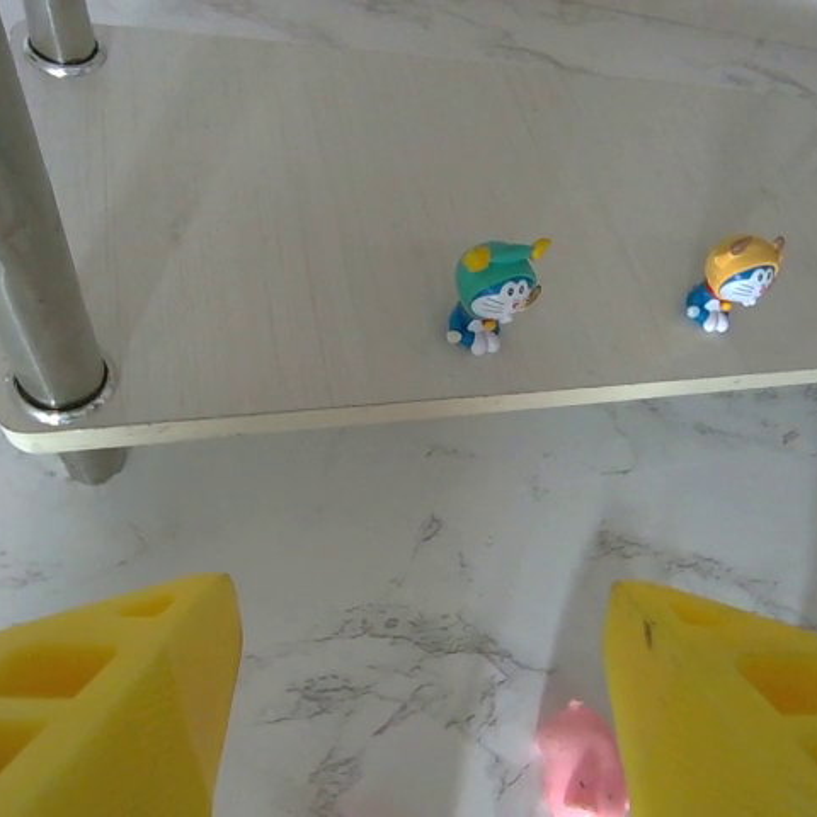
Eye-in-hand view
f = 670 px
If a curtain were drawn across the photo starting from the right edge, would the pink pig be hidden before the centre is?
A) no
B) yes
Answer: B
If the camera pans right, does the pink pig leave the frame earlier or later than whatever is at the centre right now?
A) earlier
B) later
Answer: B
